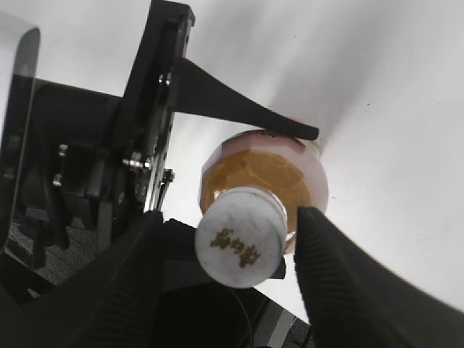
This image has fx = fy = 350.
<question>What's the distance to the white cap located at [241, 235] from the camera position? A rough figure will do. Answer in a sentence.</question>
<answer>Relative to the camera, the white cap located at [241, 235] sits at a depth of 0.11m.</answer>
